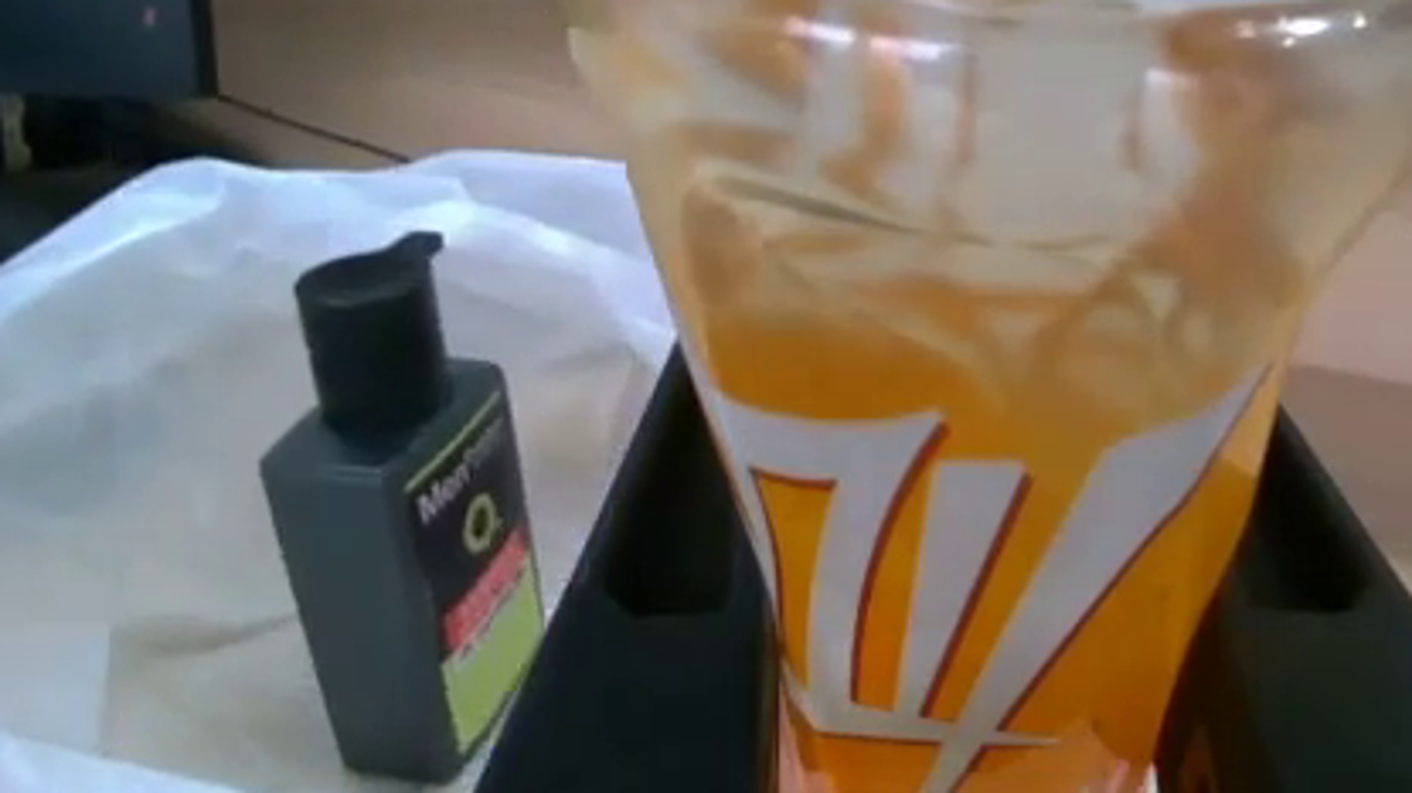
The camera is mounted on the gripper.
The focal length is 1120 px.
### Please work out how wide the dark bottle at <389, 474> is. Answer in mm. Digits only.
62

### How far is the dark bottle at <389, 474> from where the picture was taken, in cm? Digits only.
25

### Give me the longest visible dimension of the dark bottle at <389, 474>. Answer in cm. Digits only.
14

